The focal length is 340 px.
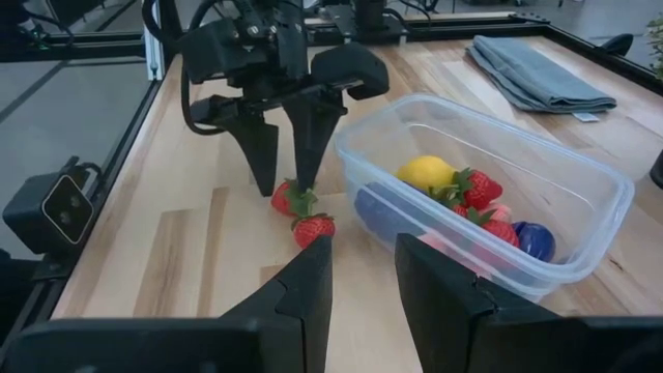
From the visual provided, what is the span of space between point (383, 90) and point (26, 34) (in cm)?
65.3

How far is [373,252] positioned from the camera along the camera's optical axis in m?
0.275

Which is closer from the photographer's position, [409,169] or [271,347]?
[271,347]

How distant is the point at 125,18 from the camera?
3.311 metres

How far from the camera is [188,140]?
39.2 centimetres

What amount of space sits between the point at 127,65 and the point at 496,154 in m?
0.583

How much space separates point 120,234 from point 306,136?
0.589ft

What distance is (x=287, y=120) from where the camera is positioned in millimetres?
428

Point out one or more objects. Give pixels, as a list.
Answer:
- small clear plastic tupperware box [487, 197]

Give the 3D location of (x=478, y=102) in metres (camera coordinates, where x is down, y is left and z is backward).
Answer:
(-0.123, -0.206, -0.475)

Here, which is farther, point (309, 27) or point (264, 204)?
point (309, 27)

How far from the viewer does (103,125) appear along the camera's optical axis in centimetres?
41.5

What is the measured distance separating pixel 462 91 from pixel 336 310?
0.396 m

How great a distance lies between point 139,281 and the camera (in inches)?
9.89

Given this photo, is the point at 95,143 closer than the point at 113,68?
Yes

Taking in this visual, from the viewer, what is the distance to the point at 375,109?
453mm

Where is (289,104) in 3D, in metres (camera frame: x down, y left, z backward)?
(-0.069, 0.035, -0.272)

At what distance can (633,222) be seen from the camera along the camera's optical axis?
0.304 metres
